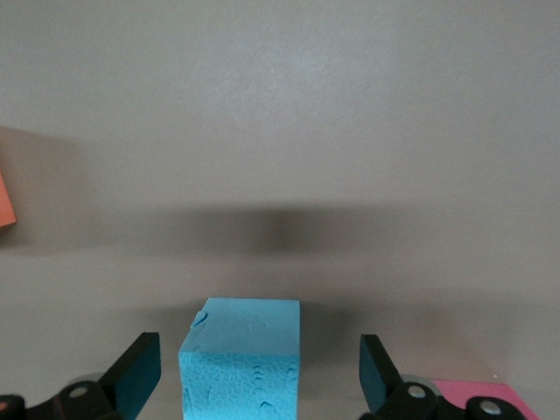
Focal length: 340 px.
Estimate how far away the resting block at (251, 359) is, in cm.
15.4
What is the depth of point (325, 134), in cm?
19.5
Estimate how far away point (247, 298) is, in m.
0.216
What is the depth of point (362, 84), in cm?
18.9
